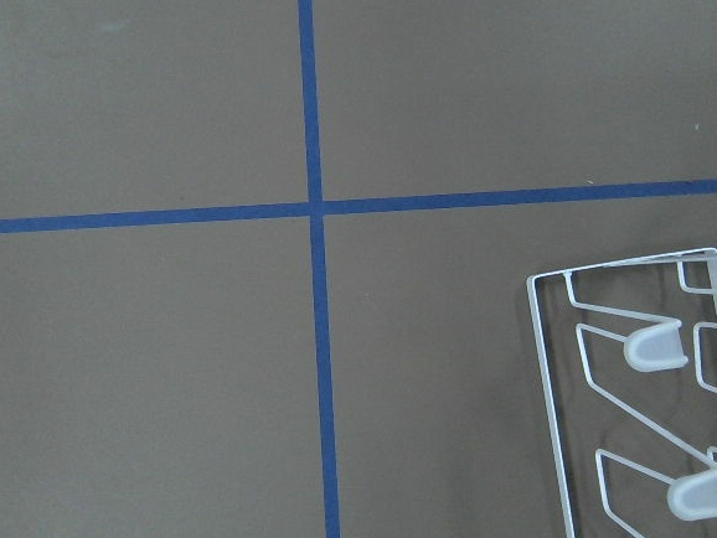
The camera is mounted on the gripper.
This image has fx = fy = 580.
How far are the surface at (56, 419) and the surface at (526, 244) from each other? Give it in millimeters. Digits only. 362
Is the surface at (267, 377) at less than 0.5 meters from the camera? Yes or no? Yes.
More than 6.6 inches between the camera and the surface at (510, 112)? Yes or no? Yes.
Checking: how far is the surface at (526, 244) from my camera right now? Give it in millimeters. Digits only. 414
